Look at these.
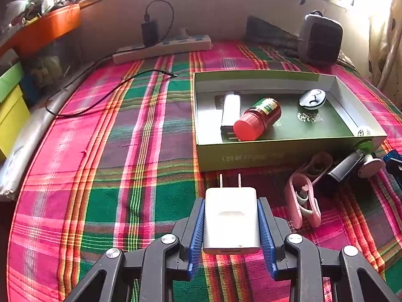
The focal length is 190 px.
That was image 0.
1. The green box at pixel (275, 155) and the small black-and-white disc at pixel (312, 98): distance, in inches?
roughly 5.2 inches
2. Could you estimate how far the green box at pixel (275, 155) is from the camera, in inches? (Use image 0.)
roughly 6.8 inches
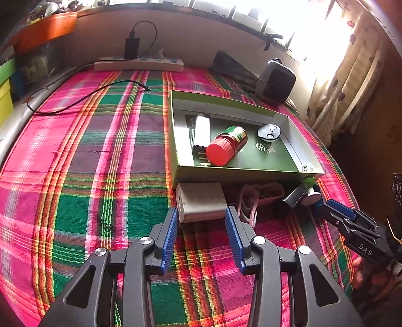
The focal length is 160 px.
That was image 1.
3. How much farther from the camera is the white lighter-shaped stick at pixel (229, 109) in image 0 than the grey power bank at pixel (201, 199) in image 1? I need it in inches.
3.8 inches
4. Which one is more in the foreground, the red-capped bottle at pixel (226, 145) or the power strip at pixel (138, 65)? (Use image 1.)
the red-capped bottle
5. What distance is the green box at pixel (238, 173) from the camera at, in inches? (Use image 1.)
roughly 5.7 inches
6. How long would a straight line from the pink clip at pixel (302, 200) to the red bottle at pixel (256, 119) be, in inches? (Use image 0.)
roughly 3.5 inches
